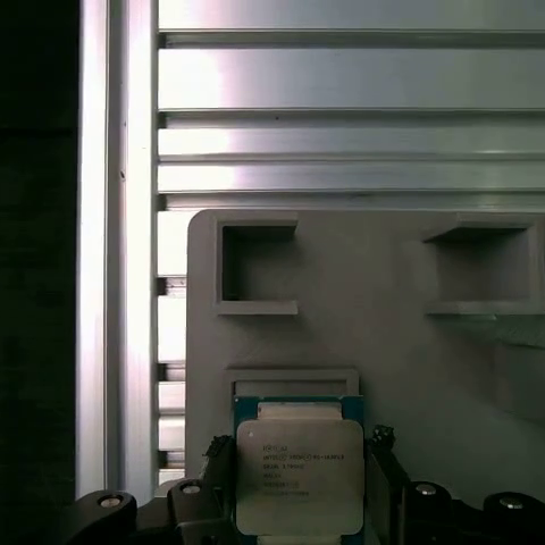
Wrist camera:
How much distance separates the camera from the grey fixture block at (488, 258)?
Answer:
About 19.8 cm.
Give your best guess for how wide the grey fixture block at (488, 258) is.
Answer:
About 4.8 cm.
